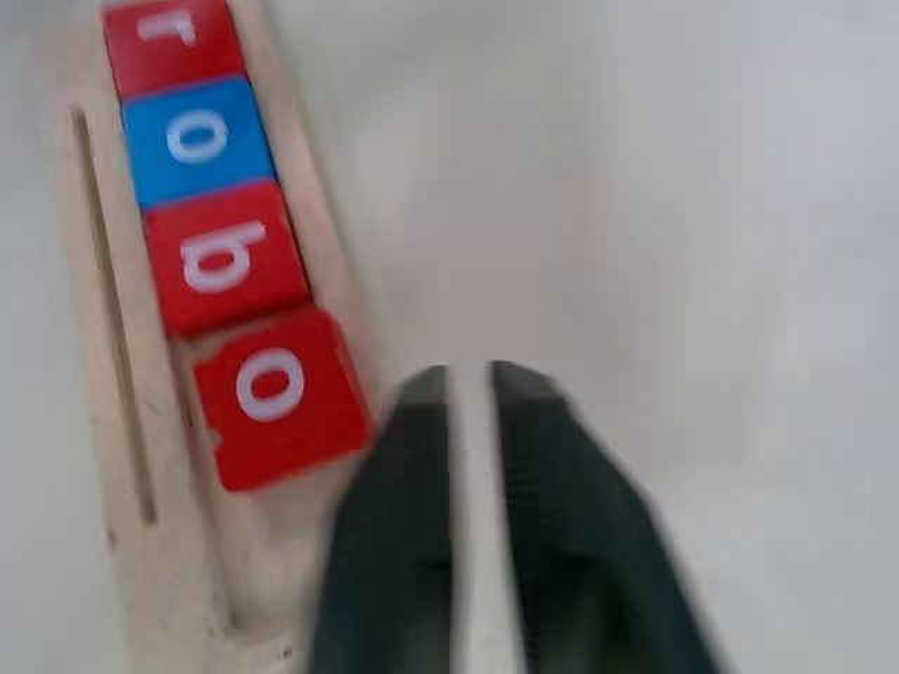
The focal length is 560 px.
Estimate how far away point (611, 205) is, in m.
0.143
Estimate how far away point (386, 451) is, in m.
0.076
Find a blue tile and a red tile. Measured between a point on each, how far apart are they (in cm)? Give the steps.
Blue tile: at (194, 139), depth ≈ 13.7 cm
Red tile: at (226, 263), depth ≈ 12.5 cm
Gap in the image plane ≈ 3.4 cm
Depth gap = 13.7 - 12.5 = 1.2 cm
Distance = √(gap in the image plane² + depth gap²) = √(3.4² + 1.2²) = 3.6 cm
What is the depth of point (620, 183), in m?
0.145
